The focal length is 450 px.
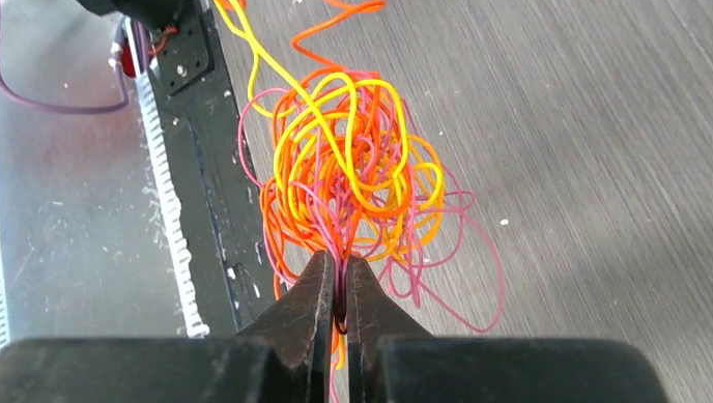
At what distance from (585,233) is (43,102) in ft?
2.251

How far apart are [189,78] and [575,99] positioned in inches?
14.40

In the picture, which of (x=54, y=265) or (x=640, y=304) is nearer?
(x=640, y=304)

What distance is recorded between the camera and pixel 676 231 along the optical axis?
0.263m

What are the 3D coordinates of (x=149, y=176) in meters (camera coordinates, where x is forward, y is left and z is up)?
(0.488, 0.227, 0.027)

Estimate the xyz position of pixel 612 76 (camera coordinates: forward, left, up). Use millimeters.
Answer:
(288, -163, 80)

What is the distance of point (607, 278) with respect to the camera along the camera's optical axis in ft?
0.907

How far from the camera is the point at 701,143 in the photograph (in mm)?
262

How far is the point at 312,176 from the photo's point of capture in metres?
0.157

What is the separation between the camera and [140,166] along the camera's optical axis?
1.635ft

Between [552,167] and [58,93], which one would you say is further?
[58,93]

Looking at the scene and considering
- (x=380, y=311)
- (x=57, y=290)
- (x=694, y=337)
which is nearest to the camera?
(x=380, y=311)

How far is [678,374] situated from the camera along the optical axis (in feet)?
0.835

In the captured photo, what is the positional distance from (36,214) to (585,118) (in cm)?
65.6

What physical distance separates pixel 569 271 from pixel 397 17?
23.5cm

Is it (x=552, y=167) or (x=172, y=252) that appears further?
(x=172, y=252)

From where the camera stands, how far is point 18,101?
63.9cm

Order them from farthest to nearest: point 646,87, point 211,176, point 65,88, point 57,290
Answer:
point 65,88 > point 57,290 > point 211,176 > point 646,87

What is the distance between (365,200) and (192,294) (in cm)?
34.7

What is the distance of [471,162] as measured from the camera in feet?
1.067

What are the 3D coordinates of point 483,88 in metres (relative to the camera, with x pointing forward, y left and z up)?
(0.327, -0.092, 0.081)

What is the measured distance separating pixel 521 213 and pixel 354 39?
0.659 ft

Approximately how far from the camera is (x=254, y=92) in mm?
432
